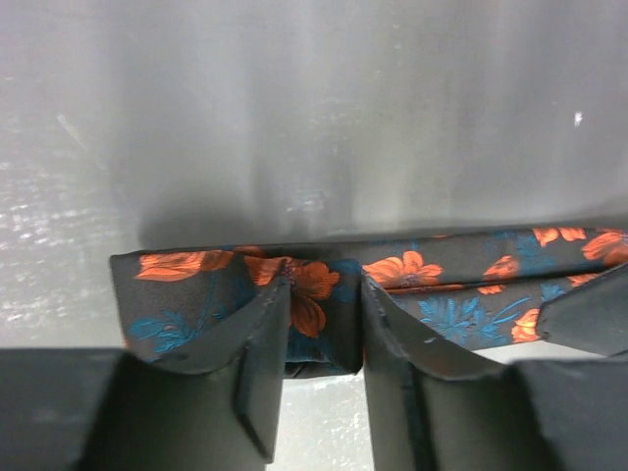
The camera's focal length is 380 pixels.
depth of pixel (x=341, y=362)
[A] 15 millimetres [B] 64 millimetres [C] 31 millimetres [D] 133 millimetres
Answer: D
what's the real distance pixel (x=89, y=15) to pixel (x=539, y=165)
[A] 351 millimetres [B] 193 millimetres
Answer: B
How far is pixel (x=539, y=165) beyond pixel (x=330, y=187) as seen from the camera?
[A] 183 millimetres [B] 29 millimetres [C] 99 millimetres [D] 53 millimetres
Answer: B
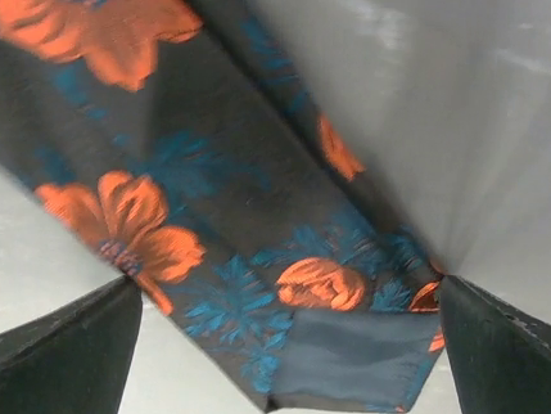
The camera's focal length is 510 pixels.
depth of pixel (x=231, y=184)
[A] 92 millimetres [B] 65 millimetres [C] 130 millimetres
Answer: C
what's the real distance pixel (x=439, y=262) to pixel (x=342, y=70)
[A] 66 millimetres [B] 128 millimetres
Answer: A
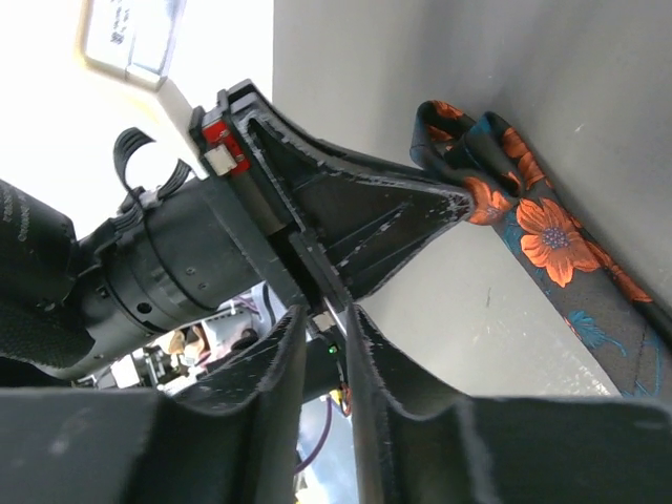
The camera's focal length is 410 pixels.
depth of pixel (x=244, y=45)
[A] 801 millimetres [B] 291 millimetres [C] 483 millimetres
Answer: C
what's the real distance pixel (x=618, y=207) to pixel (x=353, y=185)
[A] 107 millimetres [B] 171 millimetres [C] 272 millimetres
Answer: A
